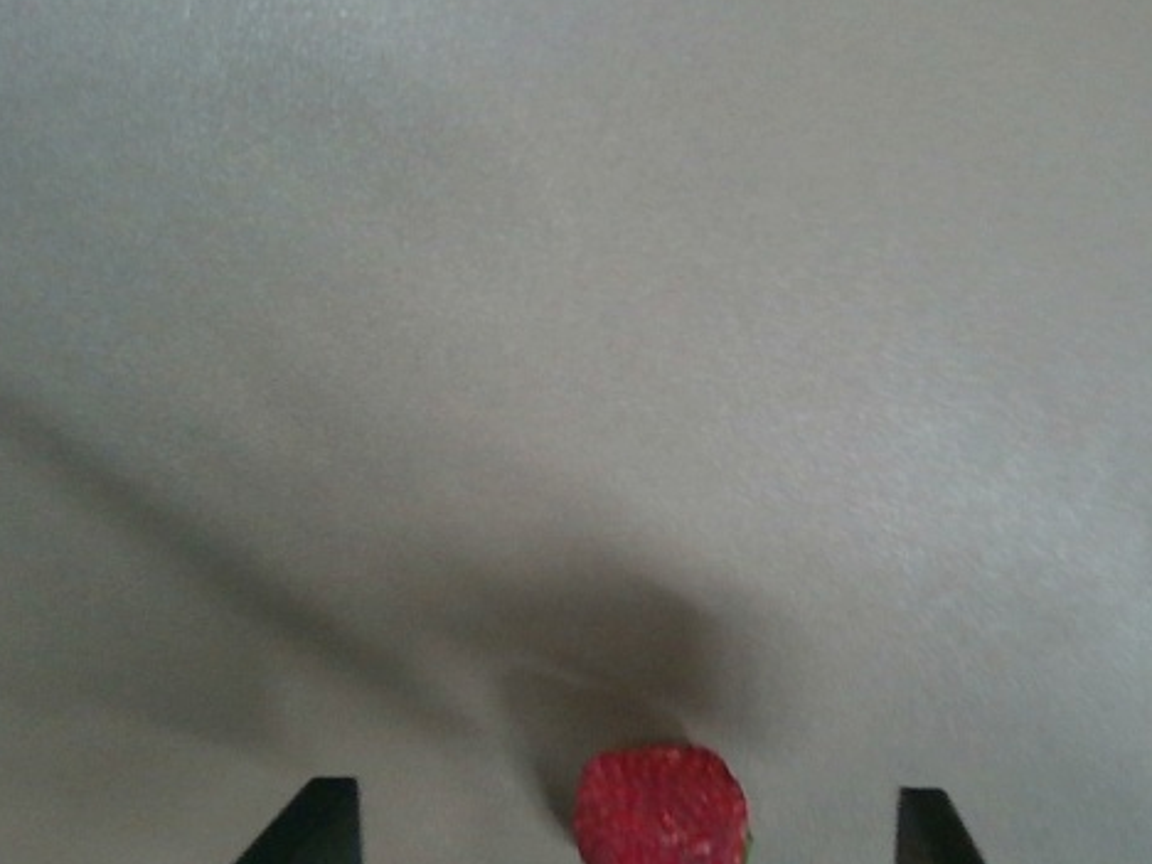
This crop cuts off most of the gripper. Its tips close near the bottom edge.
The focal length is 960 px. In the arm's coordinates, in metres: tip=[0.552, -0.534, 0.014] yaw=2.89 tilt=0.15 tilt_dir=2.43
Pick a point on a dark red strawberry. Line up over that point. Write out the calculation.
Dark red strawberry: pixel (663, 806)
Going straight down, the gripper lands at: (629, 843)
Gap right in the image ~ 0.005 m
Gap up in the image ~ 0.013 m
Image right, in the arm's axes = (cos(yaw), sin(yaw)) = (cos(2.89), sin(2.89)) = (-0.969, 0.249)
Image up, in the arm's axes = (-sin(yaw), cos(yaw)) = (-0.249, -0.969)
Move = gap right * image right + gap up * image up = 0.005 * (-0.969, 0.249) + 0.013 * (-0.249, -0.969) = (-0.008, -0.011) m
Target = tip + move = (0.552, -0.534) + (-0.008, -0.011) = (0.544, -0.545) m
Distance to move = sqrt((-0.008)**2 + (-0.011)**2) = 0.014 m
Lined up already (within 0.02 m)? 0.014 < 0.02, so yes
